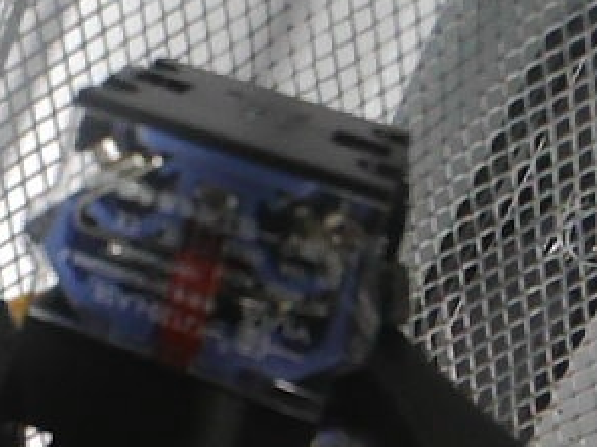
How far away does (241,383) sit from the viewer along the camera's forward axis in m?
0.101

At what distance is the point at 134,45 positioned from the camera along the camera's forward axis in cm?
24.3

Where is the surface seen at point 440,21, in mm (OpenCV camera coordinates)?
(34, -50, 247)

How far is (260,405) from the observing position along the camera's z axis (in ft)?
0.331

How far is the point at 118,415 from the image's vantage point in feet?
0.336

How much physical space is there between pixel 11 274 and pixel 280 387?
16.9cm

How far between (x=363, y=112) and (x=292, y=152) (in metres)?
0.151

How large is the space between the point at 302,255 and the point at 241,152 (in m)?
0.012

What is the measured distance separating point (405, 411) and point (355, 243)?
0.055ft

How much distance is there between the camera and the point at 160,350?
0.101m

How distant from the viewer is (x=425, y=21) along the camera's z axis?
24.7 centimetres

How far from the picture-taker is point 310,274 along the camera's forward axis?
0.100 m

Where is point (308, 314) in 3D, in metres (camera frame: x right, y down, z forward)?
(0.001, 0.009, 0.100)

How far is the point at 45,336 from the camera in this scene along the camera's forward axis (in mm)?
104

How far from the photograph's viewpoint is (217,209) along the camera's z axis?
10.0 cm

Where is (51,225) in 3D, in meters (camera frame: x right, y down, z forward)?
(-0.026, 0.000, 0.102)

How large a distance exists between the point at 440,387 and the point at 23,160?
17.2 centimetres

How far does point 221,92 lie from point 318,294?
0.100 ft
